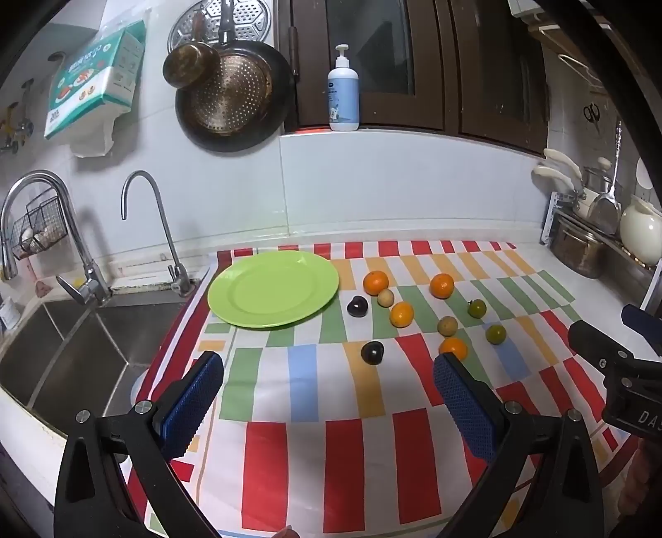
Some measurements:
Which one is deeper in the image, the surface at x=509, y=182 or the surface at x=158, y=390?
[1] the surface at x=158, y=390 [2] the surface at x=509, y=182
[2]
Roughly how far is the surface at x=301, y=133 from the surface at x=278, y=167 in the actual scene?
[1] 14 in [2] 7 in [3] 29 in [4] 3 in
[4]
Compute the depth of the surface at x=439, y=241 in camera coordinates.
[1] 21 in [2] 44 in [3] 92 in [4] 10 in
[1]
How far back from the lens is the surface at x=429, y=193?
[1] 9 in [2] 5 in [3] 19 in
[3]
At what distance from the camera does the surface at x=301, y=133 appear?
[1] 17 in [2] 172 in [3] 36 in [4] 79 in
[1]
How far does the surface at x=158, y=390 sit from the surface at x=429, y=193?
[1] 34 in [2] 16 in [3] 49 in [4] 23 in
[4]
